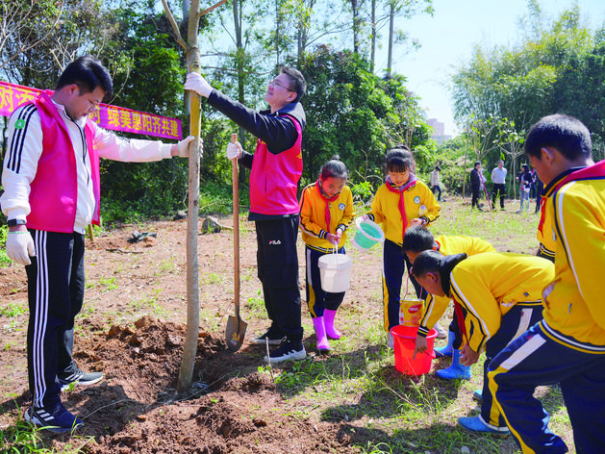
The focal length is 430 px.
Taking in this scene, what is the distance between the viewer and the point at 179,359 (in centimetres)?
329

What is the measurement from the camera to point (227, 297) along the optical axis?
487 cm

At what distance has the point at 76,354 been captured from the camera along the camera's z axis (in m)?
3.24

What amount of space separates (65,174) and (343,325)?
8.93 ft

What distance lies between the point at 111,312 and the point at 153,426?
223 cm

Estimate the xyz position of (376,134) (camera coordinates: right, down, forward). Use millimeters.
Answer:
(2475, -3107, 14544)

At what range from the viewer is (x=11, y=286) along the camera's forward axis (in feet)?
17.2

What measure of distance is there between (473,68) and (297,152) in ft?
82.1

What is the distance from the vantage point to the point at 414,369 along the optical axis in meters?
2.87

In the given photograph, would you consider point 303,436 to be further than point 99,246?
No

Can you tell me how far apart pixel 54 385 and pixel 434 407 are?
7.35ft

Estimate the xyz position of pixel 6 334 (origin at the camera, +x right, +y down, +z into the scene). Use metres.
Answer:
(-2.58, 0.93, 3.73)

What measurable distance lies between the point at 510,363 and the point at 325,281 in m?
1.64

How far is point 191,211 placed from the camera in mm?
2731

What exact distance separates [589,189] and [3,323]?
182 inches

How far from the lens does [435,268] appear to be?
243 centimetres

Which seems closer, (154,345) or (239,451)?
(239,451)

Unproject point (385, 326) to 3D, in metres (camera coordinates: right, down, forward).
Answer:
(0.69, 0.83, 3.61)

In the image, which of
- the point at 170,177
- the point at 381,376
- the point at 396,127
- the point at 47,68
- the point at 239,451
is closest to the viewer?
the point at 239,451

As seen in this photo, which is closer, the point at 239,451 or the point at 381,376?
the point at 239,451

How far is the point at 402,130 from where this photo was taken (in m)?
14.8

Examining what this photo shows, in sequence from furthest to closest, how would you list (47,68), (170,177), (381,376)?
(170,177)
(47,68)
(381,376)

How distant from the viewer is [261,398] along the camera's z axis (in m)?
2.79
